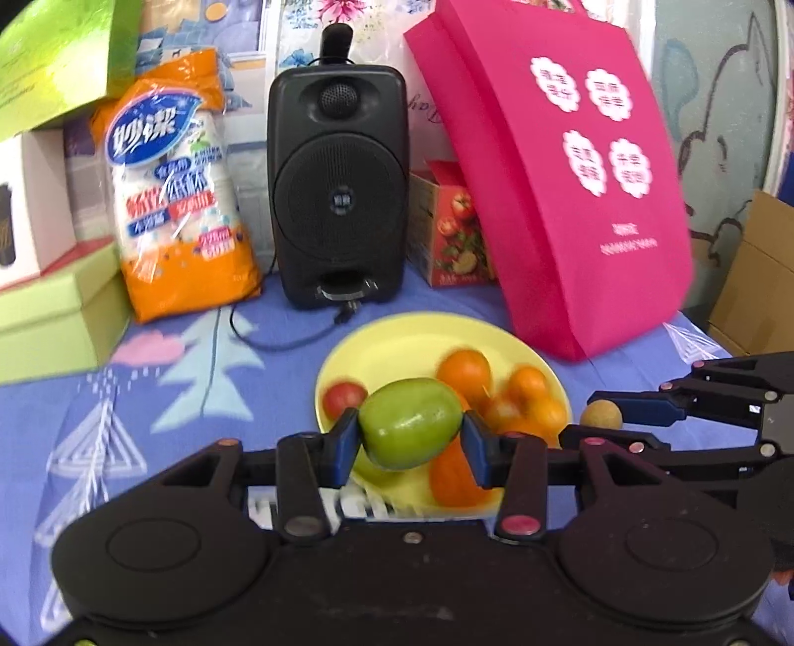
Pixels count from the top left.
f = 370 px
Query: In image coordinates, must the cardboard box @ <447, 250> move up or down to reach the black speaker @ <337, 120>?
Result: up
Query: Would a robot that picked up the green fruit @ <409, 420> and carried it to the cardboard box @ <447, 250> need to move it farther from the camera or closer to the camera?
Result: farther
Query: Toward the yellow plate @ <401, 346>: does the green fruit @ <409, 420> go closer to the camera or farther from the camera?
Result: farther
